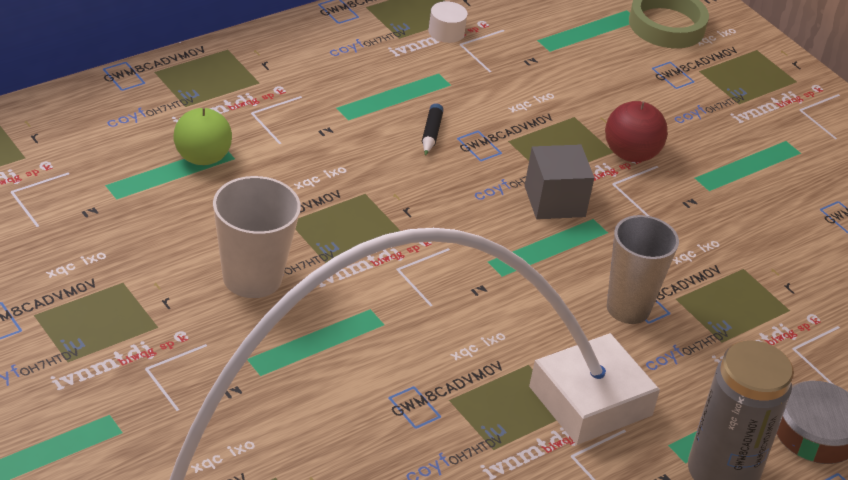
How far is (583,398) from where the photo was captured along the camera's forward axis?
5.625 ft

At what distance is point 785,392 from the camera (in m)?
1.612

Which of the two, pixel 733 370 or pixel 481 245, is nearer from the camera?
pixel 481 245

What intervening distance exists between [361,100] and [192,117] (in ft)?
0.763

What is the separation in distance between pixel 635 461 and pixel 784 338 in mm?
253

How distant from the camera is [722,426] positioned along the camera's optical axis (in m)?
1.636

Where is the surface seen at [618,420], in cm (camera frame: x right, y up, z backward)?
(18.7, -17.4, -173.3)

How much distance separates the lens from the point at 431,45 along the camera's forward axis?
7.166ft

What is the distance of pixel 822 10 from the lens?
229.4 centimetres

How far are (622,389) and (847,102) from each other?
0.644 metres

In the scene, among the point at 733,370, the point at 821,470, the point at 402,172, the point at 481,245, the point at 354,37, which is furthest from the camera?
the point at 354,37

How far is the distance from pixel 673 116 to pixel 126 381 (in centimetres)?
76.3

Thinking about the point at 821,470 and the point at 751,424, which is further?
the point at 821,470

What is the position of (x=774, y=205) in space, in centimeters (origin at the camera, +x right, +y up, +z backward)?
(39.5, 3.9, -202.7)

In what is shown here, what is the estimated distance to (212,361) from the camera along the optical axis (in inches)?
69.06

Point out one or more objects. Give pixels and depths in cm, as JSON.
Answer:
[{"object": "can", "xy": [816, 422], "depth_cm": 173.3}, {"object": "cup", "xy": [255, 251], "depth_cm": 177.0}]

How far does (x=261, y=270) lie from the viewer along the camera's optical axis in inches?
70.62

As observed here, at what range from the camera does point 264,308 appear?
1816 mm
